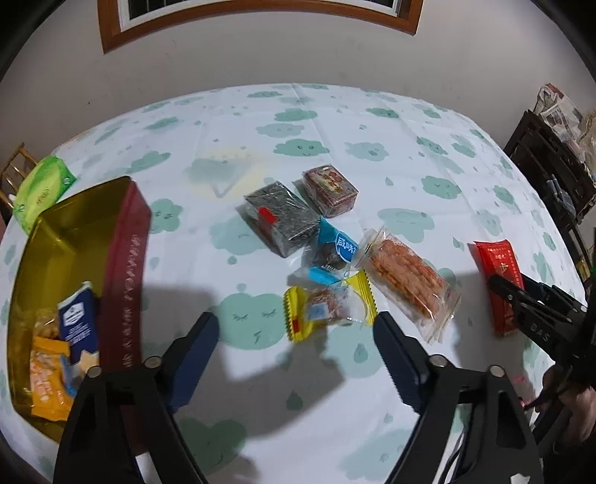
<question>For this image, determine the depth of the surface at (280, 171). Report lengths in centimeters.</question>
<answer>24.0</answer>
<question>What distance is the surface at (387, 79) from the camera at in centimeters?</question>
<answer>90.9</answer>
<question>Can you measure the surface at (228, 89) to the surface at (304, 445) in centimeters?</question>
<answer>57.4</answer>
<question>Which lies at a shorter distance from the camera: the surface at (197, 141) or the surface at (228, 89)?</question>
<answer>surface at (197, 141)</answer>
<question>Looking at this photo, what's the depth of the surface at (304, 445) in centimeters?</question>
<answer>11.3</answer>
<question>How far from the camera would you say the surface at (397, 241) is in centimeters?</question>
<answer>18.1</answer>
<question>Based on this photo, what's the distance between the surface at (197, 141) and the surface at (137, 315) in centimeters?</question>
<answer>24.0</answer>
